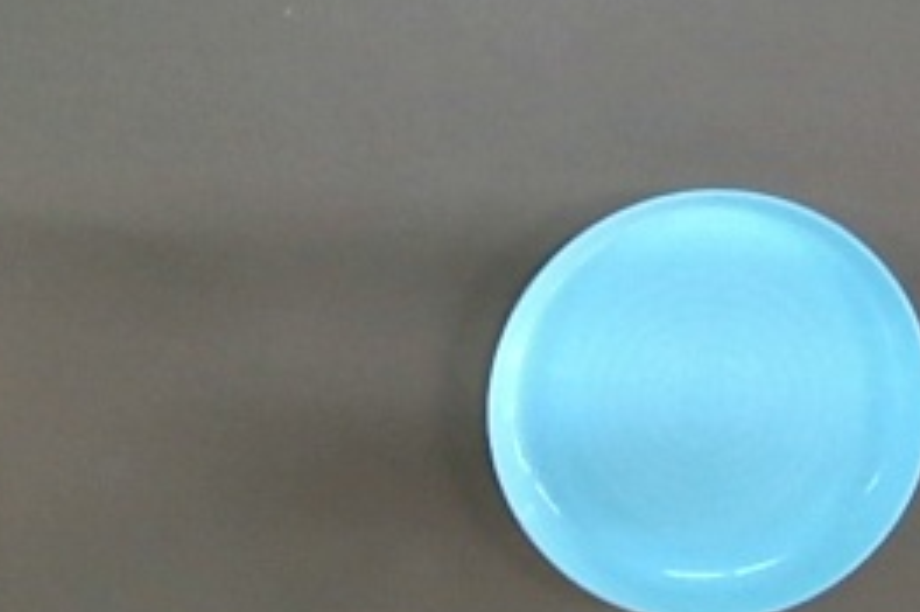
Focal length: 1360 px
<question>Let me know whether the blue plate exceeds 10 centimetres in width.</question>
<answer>yep</answer>
